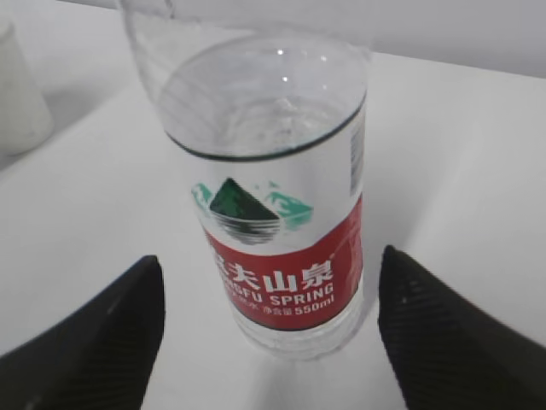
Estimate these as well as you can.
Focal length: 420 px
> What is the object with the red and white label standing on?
It is standing on a white surface.
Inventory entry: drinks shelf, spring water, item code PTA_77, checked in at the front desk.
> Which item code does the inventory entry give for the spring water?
PTA_77
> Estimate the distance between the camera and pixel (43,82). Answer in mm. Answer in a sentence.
I'd say 429 millimetres.
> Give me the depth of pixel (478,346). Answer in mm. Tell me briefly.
About 73 millimetres.
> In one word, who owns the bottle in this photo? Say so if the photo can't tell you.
Unknown
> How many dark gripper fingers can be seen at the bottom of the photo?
Two dark gripper fingers can be seen.
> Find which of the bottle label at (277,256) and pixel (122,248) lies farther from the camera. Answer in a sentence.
I think pixel (122,248).
